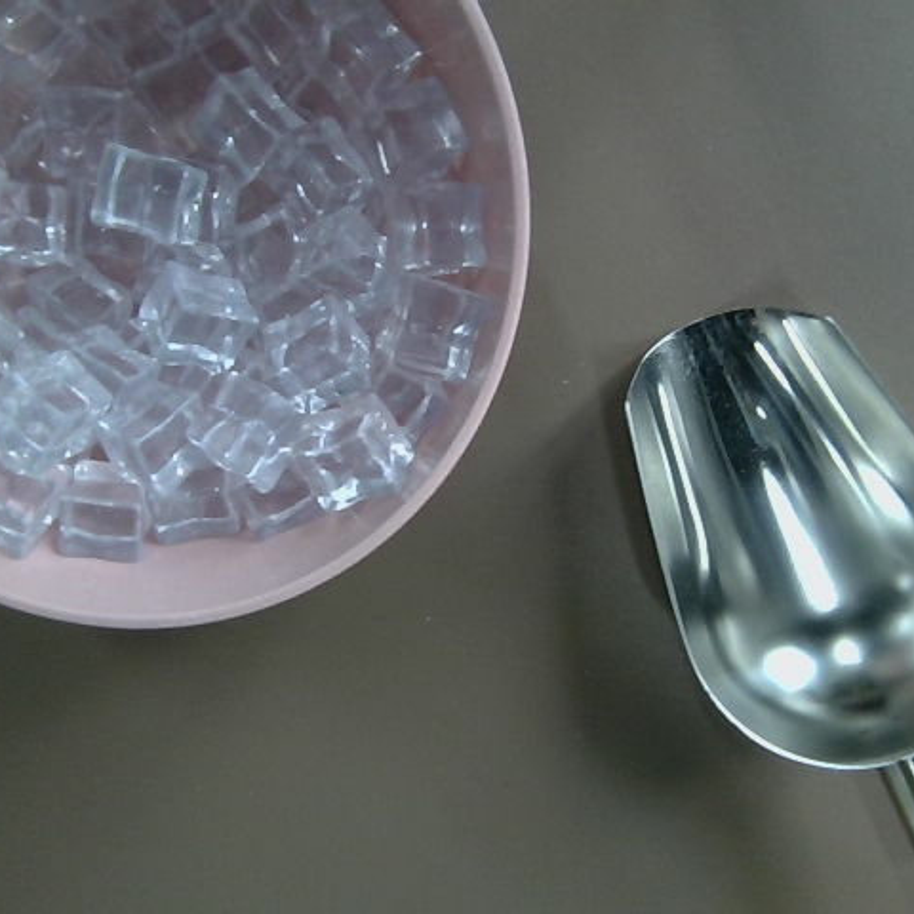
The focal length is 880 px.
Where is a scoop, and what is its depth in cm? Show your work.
Location: (833, 570)
Edges: (754, 311), (910, 831)
Size in the image = √((910 - 754)² + (831 - 311)²) = 543 px
Real size ≈ 17.5 cm
Distance = focal length × real size / size in the image = 880 × 17.5 / 543 = 28.4 cm
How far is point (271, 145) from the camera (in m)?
0.25
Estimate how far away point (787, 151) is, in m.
0.29
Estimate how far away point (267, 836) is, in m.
0.34
